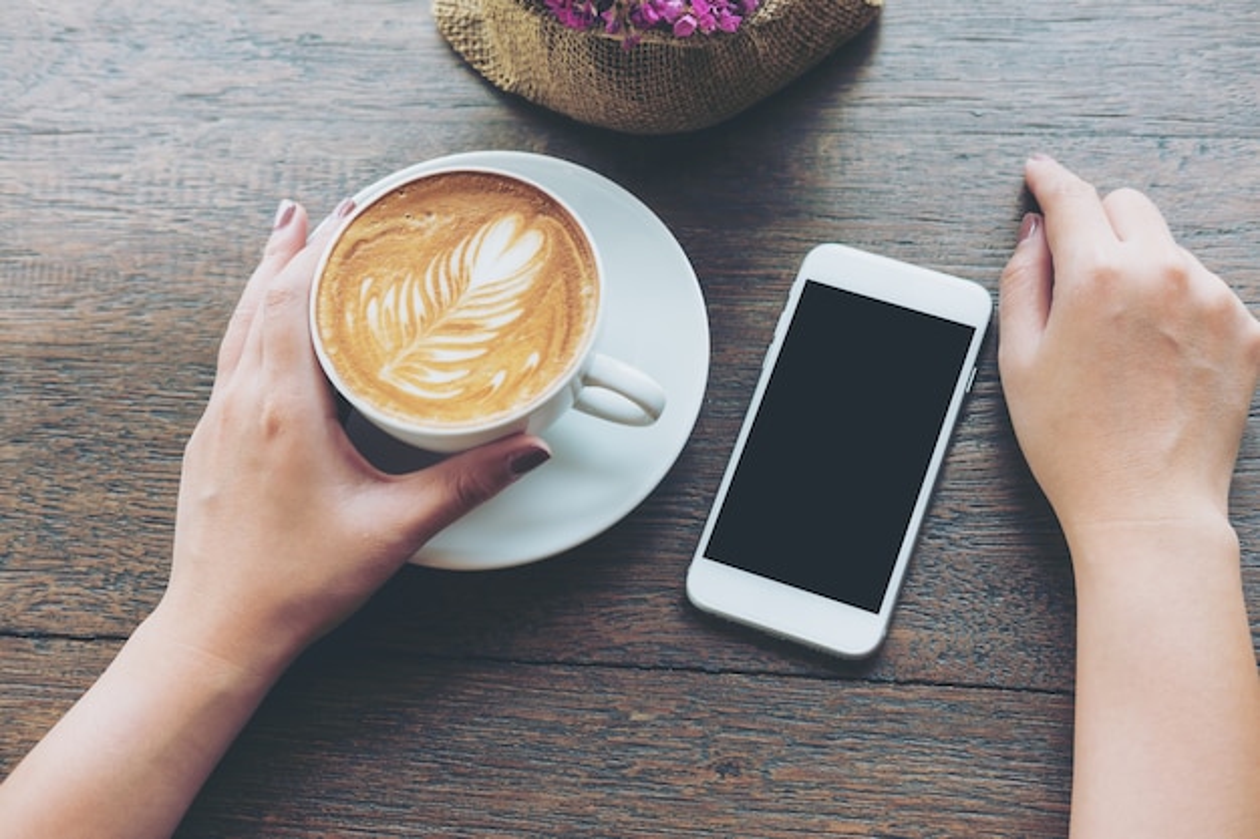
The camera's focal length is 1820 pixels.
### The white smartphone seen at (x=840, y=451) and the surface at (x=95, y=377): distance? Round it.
About 11 inches.

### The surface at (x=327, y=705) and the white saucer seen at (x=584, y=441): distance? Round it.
About 5 inches.

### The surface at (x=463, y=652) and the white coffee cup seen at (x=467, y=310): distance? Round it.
About 5 inches.

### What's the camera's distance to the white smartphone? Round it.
About 26 inches.

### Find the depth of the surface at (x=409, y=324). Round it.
About 23 inches.

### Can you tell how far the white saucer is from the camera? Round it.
About 25 inches.

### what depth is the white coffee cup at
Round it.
About 23 inches.

